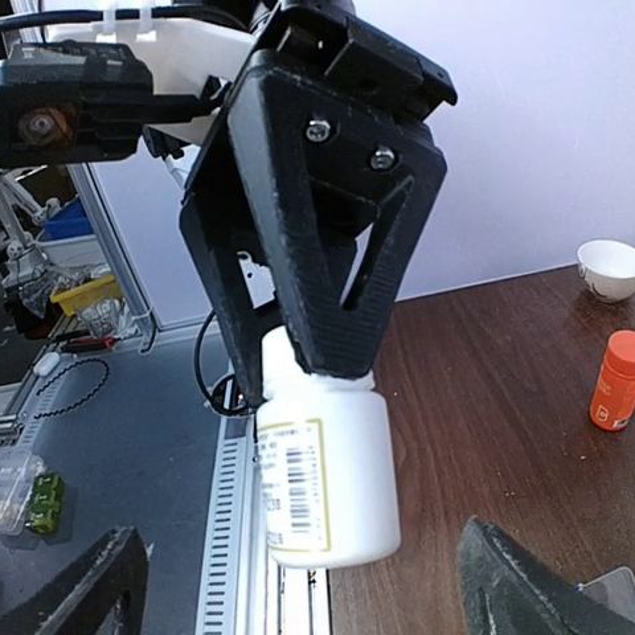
**Would denying that the small bottle at (x=627, y=360) is to the left of the white bottle at (x=322, y=426) be a mistake?**
no

**If a text caption were centered exactly between the small bottle at (x=627, y=360) and the white bottle at (x=322, y=426), on which side of the caption would the white bottle at (x=322, y=426) be: right or left?**
left

**If the camera may only move in a straight line, which of the small bottle at (x=627, y=360) or the white bottle at (x=322, y=426) is the longer trip to bump?**
the small bottle

